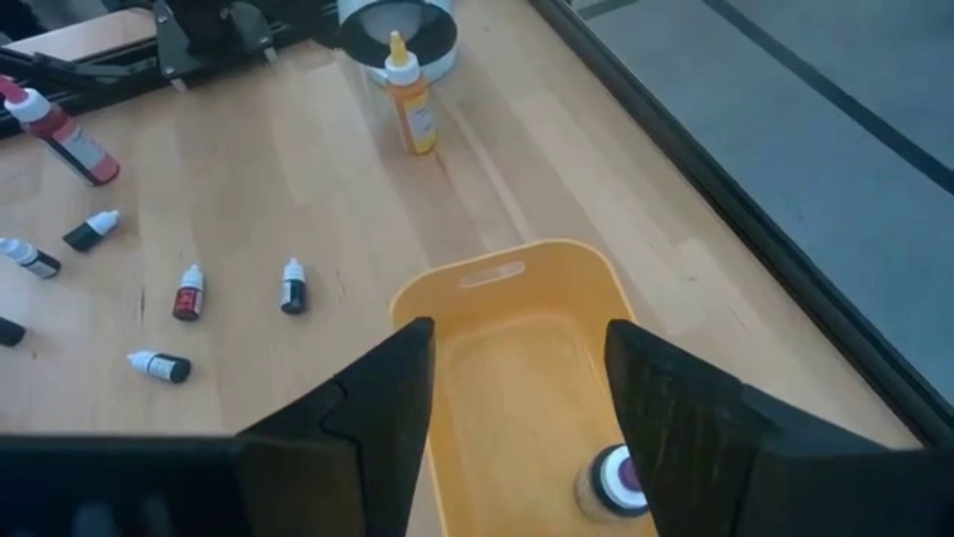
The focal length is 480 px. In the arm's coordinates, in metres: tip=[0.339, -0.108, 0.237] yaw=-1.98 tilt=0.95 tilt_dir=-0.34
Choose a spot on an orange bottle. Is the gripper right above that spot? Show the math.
Orange bottle: pixel (413, 96)
Spot straight below the gripper: (526, 501)
Error right in the picture ≈ -0.078 m
Error up in the picture ≈ 0.304 m
Picture right, in the arm's axes = (cos(yaw), sin(yaw)) = (cos(-1.98), sin(-1.98)) = (-0.398, -0.917)
Picture up, in the arm's axes = (-sin(yaw), cos(yaw)) = (0.917, -0.398)
Move = error right × picture right + error up × picture up = -0.078 × (-0.398, -0.917) + 0.304 × (0.917, -0.398) = (0.310, -0.049) m
Goal = tip + move = (0.339, -0.108) + (0.310, -0.049) = (0.649, -0.157) m
Distance to move = √(0.310² + (-0.049)²) = 0.314 m
Lined up (within 0.02 m)? 0.314 ≥ 0.02, so no
